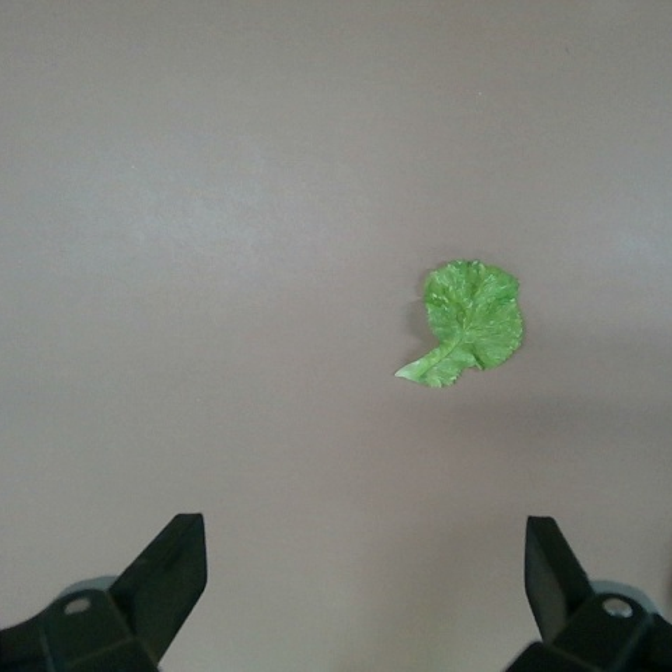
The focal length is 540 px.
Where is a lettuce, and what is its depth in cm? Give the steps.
Pixel: (471, 297)
Edge pixels: (449, 385), (488, 266)
Apparent size = sqrt((488 - 449)^2 + (385 - 266)^2) = 125 px
Physical size: about 14.5 cm
Distance = focal length * physical size / apparent size = 540 * 14.5 / 125 = 62.6 cm
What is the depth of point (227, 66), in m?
0.589
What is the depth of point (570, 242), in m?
0.624
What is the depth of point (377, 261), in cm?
62.2
